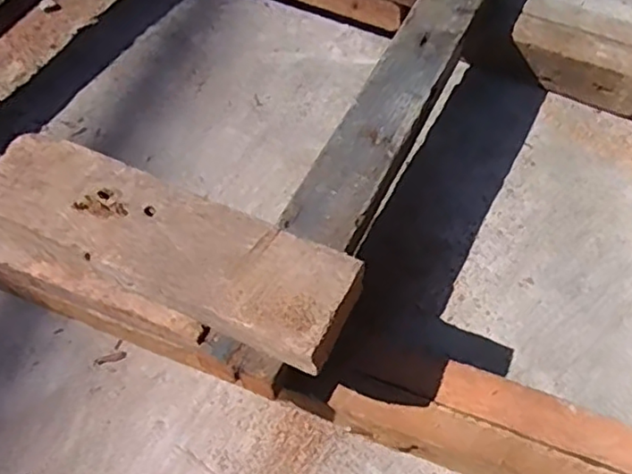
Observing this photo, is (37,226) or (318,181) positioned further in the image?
(318,181)

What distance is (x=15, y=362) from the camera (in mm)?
539

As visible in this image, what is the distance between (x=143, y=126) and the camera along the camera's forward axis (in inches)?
27.45

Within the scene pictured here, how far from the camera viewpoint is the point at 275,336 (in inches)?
16.09

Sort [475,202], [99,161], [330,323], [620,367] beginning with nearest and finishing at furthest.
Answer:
[330,323] → [99,161] → [620,367] → [475,202]

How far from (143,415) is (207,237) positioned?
0.560 feet

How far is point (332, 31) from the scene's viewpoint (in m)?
0.802

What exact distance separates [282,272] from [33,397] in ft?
0.824

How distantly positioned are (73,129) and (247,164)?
7.38 inches

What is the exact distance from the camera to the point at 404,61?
2.038ft

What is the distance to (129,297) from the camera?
1.550ft

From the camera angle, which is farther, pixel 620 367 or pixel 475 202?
pixel 475 202

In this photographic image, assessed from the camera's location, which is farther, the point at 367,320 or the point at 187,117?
the point at 187,117

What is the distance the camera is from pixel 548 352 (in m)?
0.543

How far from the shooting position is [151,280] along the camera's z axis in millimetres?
434

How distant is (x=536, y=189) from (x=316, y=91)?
0.907 feet

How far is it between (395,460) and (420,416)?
56mm

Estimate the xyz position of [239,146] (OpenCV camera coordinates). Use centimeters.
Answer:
(-8.2, -9.7, 68.3)

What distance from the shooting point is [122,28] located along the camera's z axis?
31.37 inches

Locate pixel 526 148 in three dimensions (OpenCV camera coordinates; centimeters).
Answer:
(23.4, -9.8, 68.6)

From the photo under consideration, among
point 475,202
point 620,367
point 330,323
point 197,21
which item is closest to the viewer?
point 330,323

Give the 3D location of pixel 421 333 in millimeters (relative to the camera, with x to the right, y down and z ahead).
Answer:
(91, 83, 533)

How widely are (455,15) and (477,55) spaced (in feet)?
0.264
